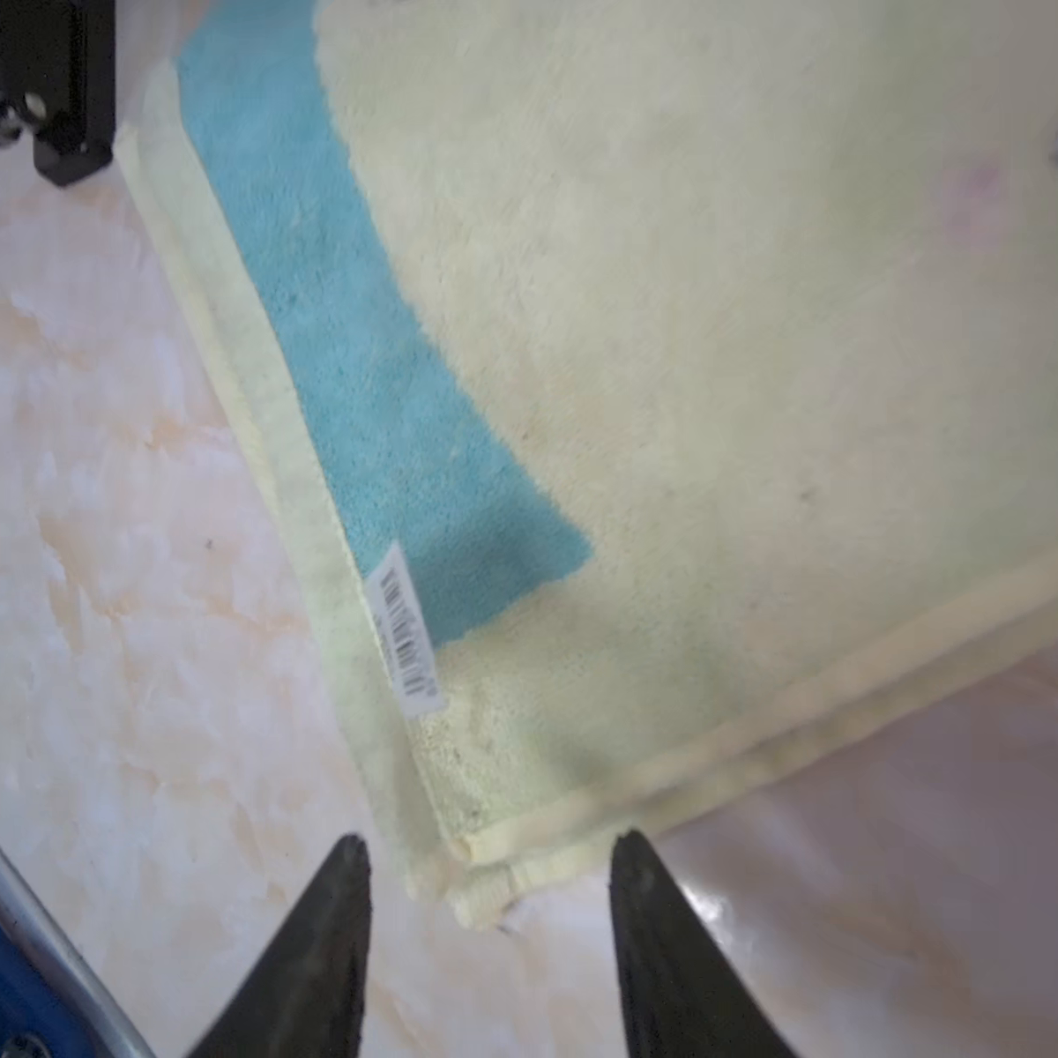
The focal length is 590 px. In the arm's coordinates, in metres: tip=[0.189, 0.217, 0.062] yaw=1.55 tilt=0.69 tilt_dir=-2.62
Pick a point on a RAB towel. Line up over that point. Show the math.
RAB towel: at (734, 398)
Where the gripper would land: (560, 783)
Error right in the picture ≈ 0.041 m
Error up in the picture ≈ 0.079 m
Picture right, in the arm's axes = (cos(yaw), sin(yaw)) = (cos(1.55), sin(1.55)) = (0.021, 1.000)
Picture up, in the arm's axes = (-sin(yaw), cos(yaw)) = (-1.000, 0.021)
Move = error right × picture right + error up × picture up = 0.041 × (0.021, 1.000) + 0.079 × (-1.000, 0.021) = (-0.078, 0.043) m
New position = tip + move = (0.189, 0.217) + (-0.078, 0.043) = (0.111, 0.260) m
Length of the move = √((-0.078)² + 0.043²) = 0.089 m
Already lined up (within 0.02 m)? 0.089 ≥ 0.02, so no
